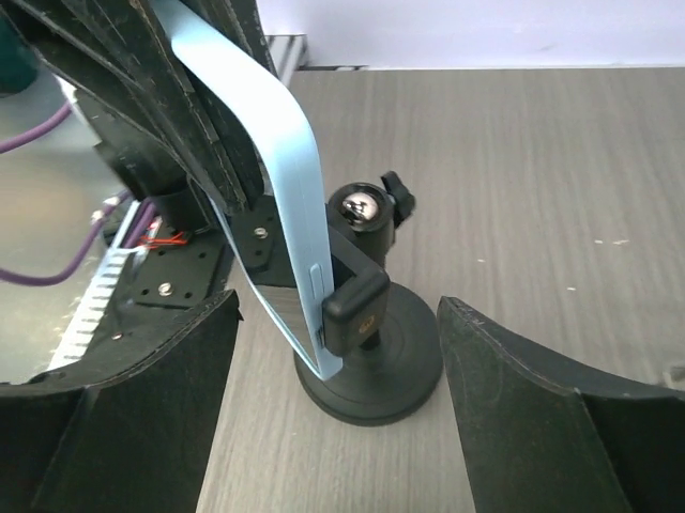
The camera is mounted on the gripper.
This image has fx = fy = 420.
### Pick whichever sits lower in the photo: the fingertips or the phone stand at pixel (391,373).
the phone stand at pixel (391,373)

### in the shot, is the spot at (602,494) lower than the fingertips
yes

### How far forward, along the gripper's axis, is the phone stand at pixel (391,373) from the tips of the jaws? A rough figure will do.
approx. 4 centimeters

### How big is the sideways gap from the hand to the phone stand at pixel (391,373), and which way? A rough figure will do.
4 centimeters right

